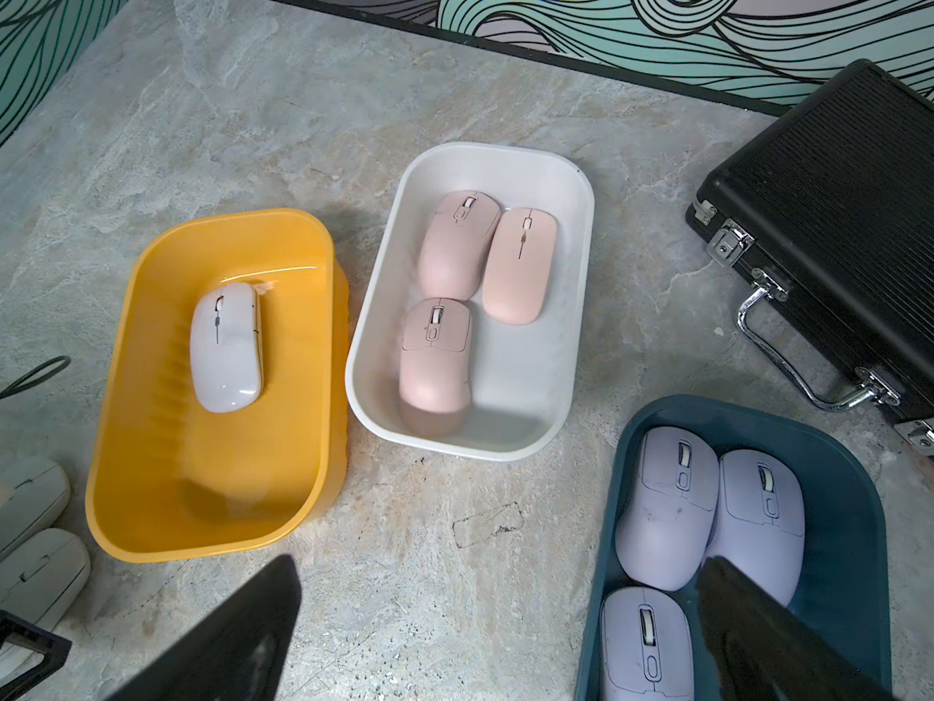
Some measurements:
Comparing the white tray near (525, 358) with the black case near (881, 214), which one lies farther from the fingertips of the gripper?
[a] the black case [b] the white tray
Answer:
a
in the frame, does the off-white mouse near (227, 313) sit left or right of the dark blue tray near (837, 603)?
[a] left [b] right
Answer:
a
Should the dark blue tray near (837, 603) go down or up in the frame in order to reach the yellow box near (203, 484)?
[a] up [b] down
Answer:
a
